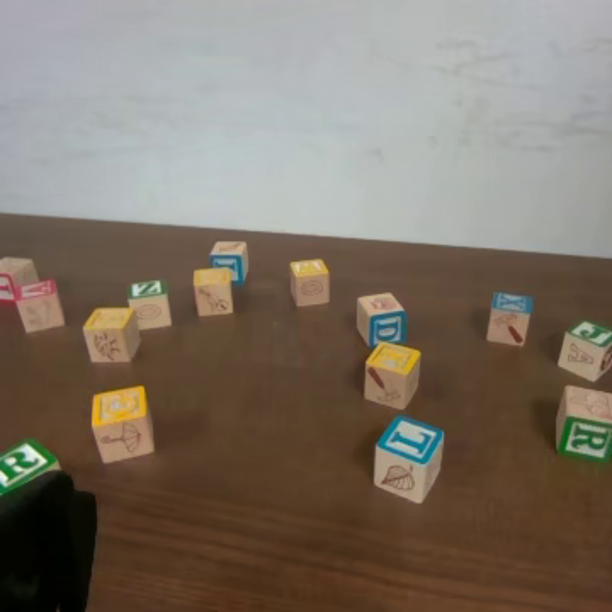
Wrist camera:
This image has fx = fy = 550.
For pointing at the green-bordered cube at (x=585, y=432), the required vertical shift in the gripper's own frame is down.
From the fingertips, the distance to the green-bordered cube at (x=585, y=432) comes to 28.3 cm.
